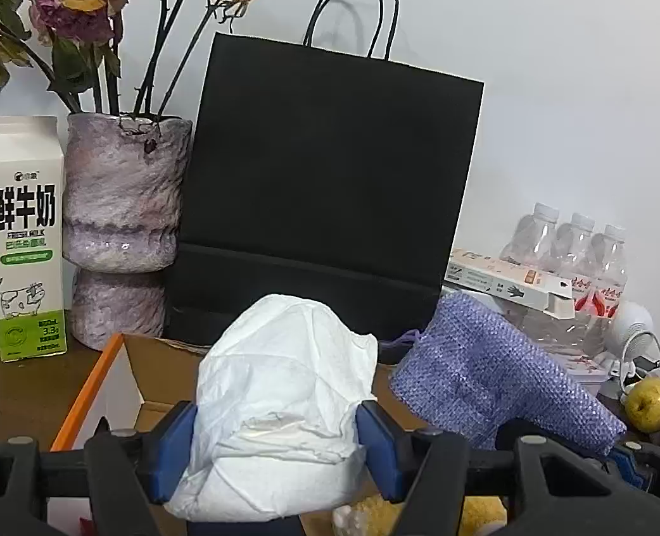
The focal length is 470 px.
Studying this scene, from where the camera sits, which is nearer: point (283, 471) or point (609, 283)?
point (283, 471)

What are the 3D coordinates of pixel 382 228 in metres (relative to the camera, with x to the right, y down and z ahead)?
(0.048, -0.037, 0.431)

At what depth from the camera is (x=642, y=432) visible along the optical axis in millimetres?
477

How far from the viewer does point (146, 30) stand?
45.7cm

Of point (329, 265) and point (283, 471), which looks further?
point (329, 265)

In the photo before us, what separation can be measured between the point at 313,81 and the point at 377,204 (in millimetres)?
125

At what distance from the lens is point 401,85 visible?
0.399m

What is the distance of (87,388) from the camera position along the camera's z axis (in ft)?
0.862

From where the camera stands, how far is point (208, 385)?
0.152 meters

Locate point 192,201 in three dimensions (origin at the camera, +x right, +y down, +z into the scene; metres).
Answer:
(-0.124, -0.062, 0.415)

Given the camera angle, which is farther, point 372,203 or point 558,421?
point 372,203

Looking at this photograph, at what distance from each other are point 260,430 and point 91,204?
332mm

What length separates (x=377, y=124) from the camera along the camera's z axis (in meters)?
0.408

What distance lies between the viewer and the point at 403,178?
1.374 feet

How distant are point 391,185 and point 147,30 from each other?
1.062 feet

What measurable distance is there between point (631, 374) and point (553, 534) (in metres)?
0.659

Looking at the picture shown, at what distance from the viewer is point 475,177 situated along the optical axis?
543 millimetres
